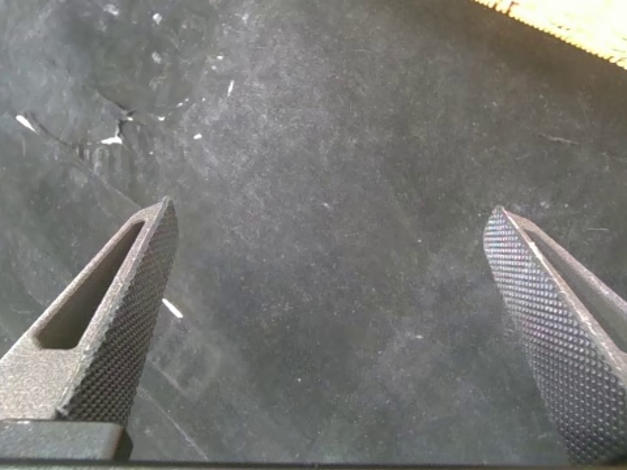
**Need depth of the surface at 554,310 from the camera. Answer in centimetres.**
I'd say 9.0 centimeters.

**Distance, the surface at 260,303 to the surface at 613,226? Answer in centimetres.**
The distance is about 20.1 centimeters.

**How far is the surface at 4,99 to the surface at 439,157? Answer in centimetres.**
Around 36.8 centimeters, point to point.

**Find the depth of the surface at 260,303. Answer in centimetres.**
Roughly 27.9 centimeters from the viewpoint.

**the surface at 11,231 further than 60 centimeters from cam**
No.

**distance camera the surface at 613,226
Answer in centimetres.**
The depth is 21.5 centimeters.

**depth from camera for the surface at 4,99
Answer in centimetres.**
I'd estimate 35.9 centimeters.

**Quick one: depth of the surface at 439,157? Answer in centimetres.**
I'd say 24.4 centimeters.

